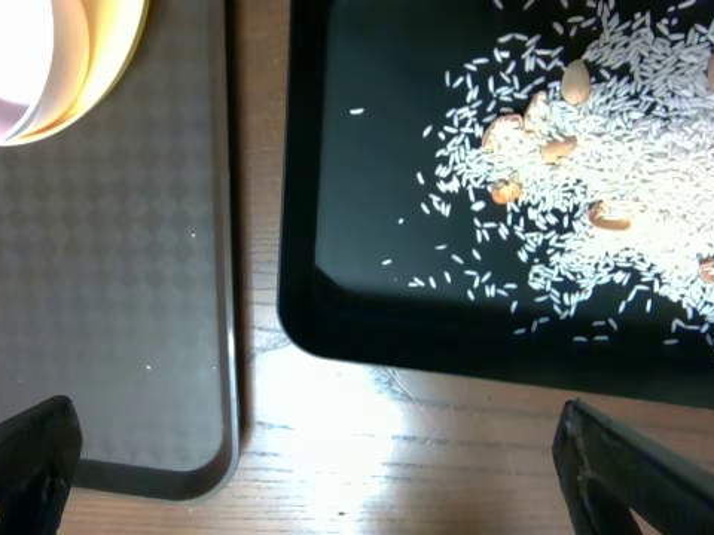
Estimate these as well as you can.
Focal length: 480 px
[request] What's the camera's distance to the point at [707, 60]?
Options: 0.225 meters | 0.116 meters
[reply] 0.225 meters
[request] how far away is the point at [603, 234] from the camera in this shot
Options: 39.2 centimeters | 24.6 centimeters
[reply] 24.6 centimeters
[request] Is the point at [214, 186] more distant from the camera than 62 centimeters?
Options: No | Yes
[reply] No
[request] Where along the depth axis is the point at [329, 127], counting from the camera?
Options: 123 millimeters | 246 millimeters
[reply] 246 millimeters
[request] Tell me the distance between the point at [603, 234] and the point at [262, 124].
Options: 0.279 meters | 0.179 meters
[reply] 0.179 meters
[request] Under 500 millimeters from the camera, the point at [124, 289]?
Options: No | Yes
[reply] Yes
